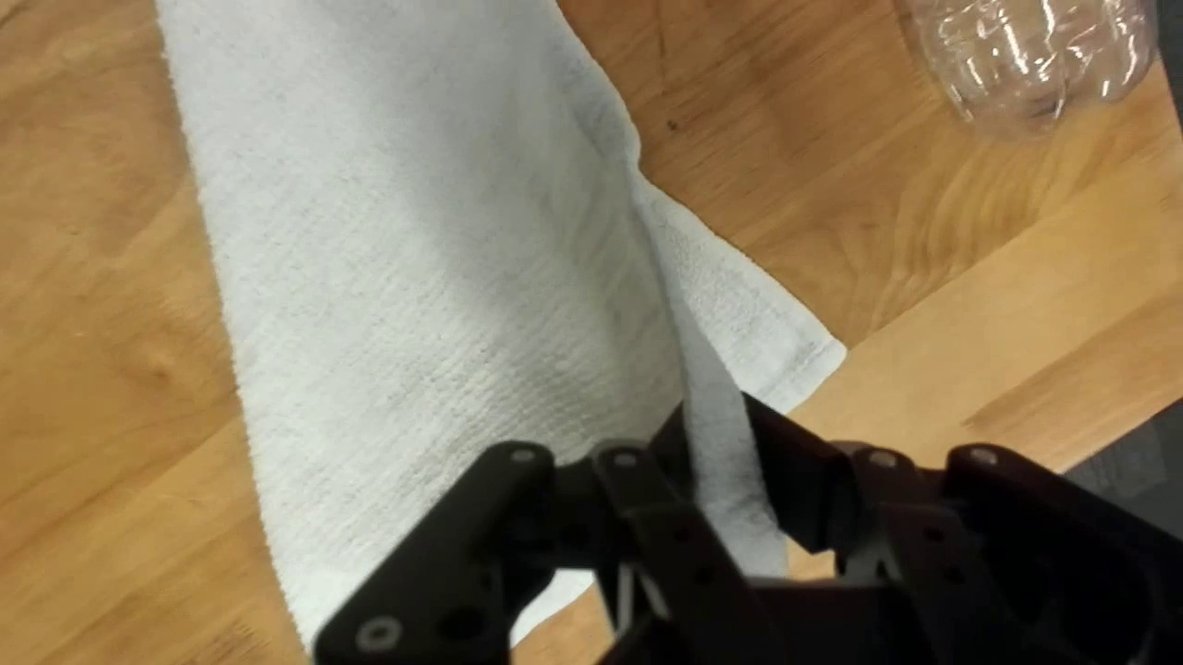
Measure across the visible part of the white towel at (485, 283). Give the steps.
Actual span ≈ 21.2 cm
Endpoints: (226, 322), (730, 247)
Apparent span = √((730 - 226)² + (322 - 247)²) = 510 px
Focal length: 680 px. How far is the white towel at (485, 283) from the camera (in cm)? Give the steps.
Distance from the camera = focal length · actual span / apparent span = 680 · 21.2 / 510 = 28.3 cm
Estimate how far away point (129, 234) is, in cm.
25.7
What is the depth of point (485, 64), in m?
0.253
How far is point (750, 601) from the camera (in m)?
0.083
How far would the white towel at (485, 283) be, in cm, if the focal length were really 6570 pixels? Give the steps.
Distance from the camera = focal length · actual span / apparent span = 6570 · 21.2 / 510 = 273.1 cm
